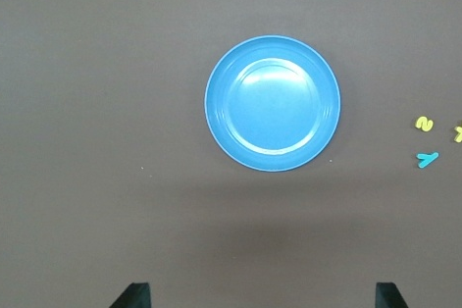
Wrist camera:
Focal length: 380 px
Input: depth from camera for the blue plate at 273,93
[A] 1.23 m
[B] 0.56 m
[C] 2.68 m
[D] 0.26 m
Output: B
Input: Is the breadth of the blue plate at 273,93 smaller than 0.085 m?
[A] No
[B] Yes
Output: A
